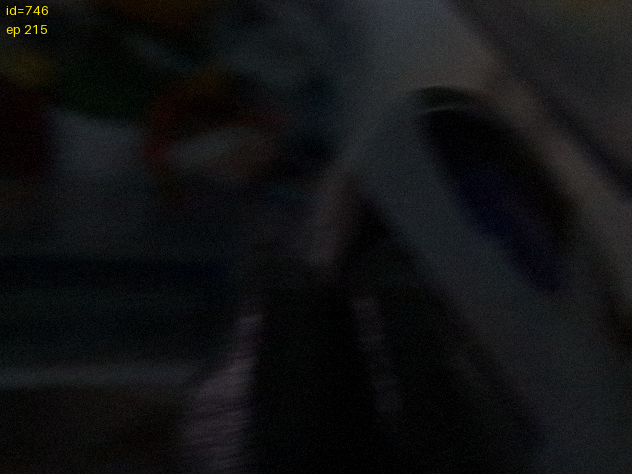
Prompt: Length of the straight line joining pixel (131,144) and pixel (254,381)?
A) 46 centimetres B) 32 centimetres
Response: A

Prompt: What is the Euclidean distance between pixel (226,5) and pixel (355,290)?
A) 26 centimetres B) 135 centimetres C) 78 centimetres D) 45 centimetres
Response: D

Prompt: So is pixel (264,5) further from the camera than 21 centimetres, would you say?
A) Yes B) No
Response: A

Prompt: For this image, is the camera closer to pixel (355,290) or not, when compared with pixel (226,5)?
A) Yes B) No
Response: A

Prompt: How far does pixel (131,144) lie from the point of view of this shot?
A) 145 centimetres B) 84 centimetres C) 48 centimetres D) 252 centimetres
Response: C

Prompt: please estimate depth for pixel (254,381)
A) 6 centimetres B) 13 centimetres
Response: A

